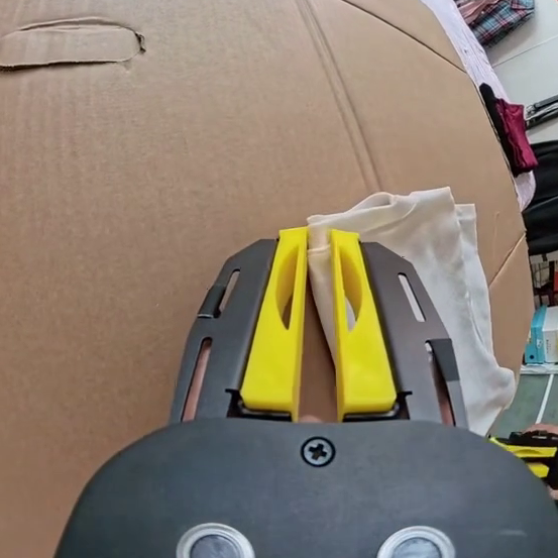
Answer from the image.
### Depth estimate for the point at (503, 41), please. Measure in millimeters. Digits only.
1391

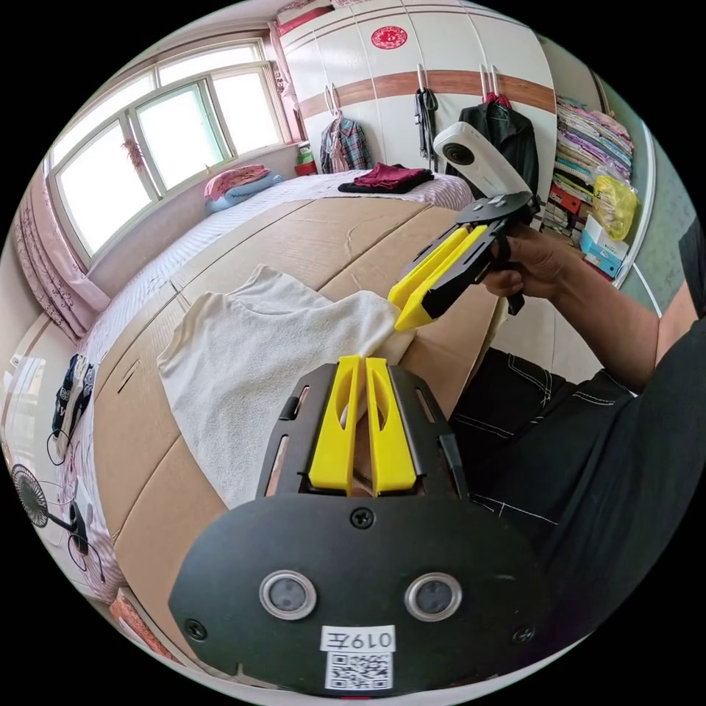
### Depth estimate for the point at (379, 231), please. Measure in millimeters. Digits only.
529

